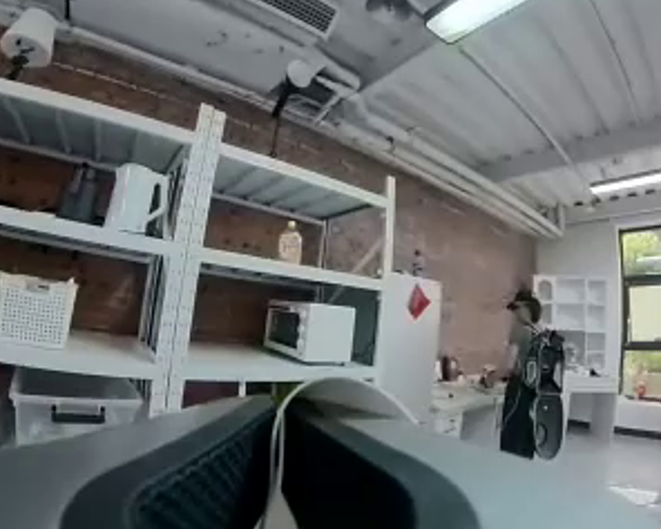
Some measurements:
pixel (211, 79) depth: 1.67 meters
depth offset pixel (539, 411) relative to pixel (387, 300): 0.26 meters
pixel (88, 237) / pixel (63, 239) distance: 0.58 meters
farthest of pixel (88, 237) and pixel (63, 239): pixel (63, 239)
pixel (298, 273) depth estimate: 1.38 meters
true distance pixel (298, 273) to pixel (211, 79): 1.25 meters
